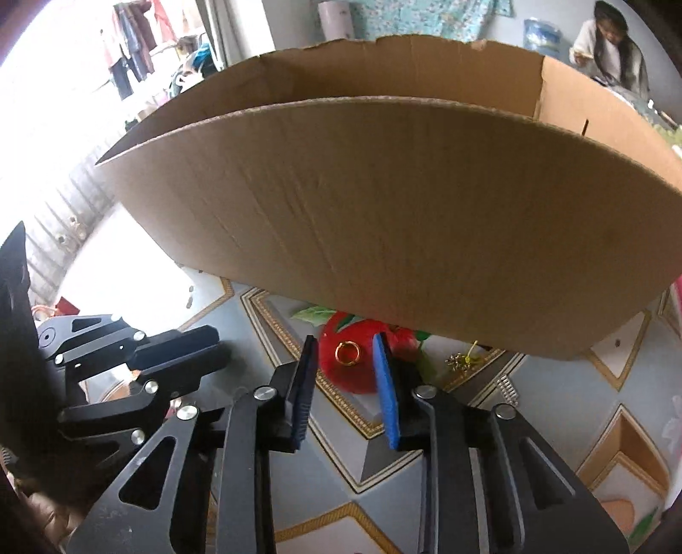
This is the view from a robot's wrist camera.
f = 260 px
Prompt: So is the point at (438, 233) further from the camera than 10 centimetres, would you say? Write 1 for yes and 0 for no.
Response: 0

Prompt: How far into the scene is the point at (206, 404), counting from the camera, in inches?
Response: It's about 4.8 inches away.

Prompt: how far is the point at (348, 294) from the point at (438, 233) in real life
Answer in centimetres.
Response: It's about 6.1 centimetres.

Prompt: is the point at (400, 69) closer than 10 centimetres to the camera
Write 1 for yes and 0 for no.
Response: 0

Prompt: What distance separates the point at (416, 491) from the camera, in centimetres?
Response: Somewhere near 8.6 centimetres.

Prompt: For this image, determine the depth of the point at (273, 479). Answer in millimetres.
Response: It's roughly 97 millimetres from the lens.

